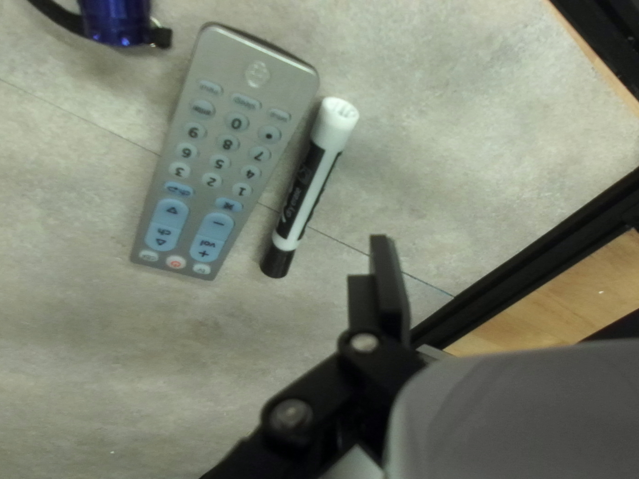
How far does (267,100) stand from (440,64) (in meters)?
0.083

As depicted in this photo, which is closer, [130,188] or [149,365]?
[130,188]

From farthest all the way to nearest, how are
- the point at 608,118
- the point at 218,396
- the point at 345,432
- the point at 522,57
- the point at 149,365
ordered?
the point at 218,396, the point at 149,365, the point at 608,118, the point at 522,57, the point at 345,432

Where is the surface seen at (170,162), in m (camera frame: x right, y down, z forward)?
(-0.067, -0.035, 0.223)

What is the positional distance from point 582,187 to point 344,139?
0.499ft

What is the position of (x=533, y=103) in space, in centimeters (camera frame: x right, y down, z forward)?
(10.7, -6.8, 23.2)

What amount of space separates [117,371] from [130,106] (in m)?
0.248

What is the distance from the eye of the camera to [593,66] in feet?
0.717

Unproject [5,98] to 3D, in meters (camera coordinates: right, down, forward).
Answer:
(-0.139, -0.063, 0.225)

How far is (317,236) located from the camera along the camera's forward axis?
0.295m

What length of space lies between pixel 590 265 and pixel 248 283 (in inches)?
9.48

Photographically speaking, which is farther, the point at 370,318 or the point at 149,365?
the point at 149,365

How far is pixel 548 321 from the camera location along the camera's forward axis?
371 mm

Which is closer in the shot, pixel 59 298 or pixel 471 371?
pixel 471 371

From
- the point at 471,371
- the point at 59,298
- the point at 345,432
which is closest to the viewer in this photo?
the point at 471,371

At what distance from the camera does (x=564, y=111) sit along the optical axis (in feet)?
0.773

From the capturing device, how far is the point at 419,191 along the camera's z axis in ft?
0.889

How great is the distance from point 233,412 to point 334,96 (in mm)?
342

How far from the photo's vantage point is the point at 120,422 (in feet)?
1.505

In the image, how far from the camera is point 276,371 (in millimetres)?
411

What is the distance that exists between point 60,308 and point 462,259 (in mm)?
273

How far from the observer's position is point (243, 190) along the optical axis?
0.235m

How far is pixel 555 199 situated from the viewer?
279 mm
